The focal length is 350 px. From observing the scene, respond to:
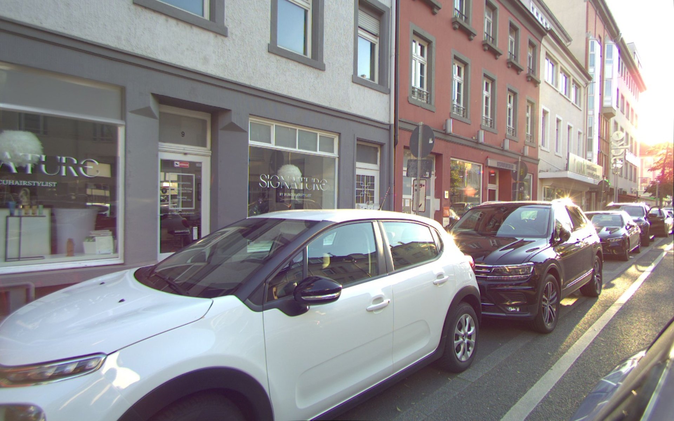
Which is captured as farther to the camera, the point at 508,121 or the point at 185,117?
the point at 508,121

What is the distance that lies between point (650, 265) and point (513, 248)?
26.0ft

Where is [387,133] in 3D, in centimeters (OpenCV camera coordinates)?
(146, -188, 925)

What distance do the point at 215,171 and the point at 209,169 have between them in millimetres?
271

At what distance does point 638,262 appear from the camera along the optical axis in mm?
9520

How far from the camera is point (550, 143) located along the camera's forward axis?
734 inches

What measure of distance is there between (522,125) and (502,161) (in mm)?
3174

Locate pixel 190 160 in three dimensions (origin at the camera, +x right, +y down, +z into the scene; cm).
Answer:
(-261, -81, 641)

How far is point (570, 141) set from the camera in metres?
21.7

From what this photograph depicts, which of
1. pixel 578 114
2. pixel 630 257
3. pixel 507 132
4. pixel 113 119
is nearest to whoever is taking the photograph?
pixel 113 119

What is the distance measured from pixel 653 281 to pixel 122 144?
1023cm

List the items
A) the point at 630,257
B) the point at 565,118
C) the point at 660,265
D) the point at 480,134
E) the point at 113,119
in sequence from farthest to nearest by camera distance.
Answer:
1. the point at 565,118
2. the point at 480,134
3. the point at 630,257
4. the point at 660,265
5. the point at 113,119

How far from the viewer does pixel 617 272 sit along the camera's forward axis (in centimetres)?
816

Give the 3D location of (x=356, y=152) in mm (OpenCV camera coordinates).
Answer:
(593, -1277, 8491)

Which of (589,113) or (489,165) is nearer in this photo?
(489,165)

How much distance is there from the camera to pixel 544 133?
18144 mm

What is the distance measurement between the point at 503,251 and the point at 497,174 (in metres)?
12.8

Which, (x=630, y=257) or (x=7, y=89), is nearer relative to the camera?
(x=7, y=89)

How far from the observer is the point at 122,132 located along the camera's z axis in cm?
520

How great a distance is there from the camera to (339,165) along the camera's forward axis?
27.0ft

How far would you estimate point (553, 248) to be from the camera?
14.1 ft

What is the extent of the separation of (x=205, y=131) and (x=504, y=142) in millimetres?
12325

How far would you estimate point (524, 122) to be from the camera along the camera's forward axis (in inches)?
630
